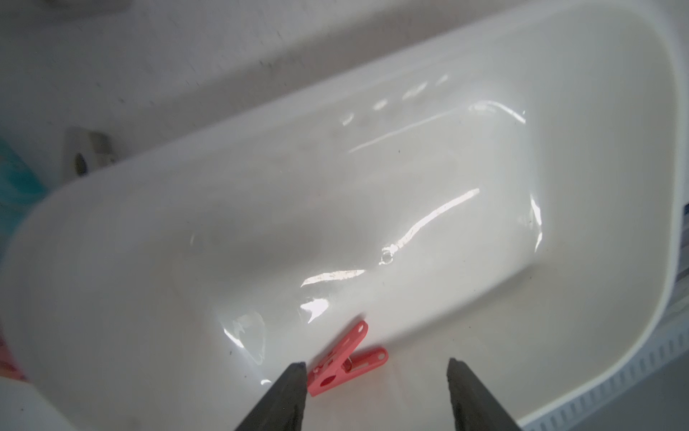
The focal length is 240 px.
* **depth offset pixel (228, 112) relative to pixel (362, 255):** -3 cm
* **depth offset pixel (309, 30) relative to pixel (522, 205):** -4 cm
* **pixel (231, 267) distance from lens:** 14 cm
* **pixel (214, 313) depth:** 15 cm
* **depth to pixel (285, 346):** 16 cm
